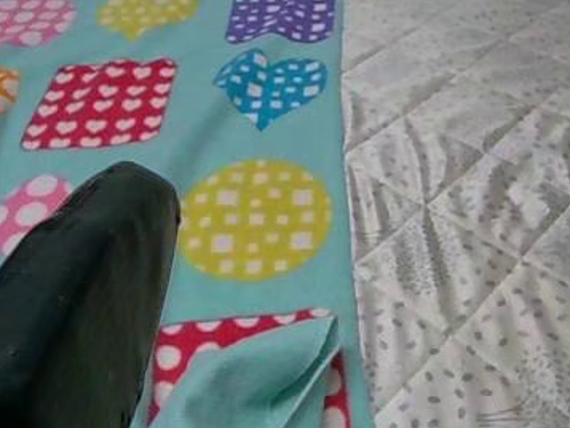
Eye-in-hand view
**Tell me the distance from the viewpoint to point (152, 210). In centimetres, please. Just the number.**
9

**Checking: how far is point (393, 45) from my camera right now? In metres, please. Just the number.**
0.74

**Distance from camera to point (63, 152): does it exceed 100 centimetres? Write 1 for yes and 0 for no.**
0

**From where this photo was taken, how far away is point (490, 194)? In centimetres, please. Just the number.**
57

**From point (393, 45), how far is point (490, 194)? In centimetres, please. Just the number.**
25

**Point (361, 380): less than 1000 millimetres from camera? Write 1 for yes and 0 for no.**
1

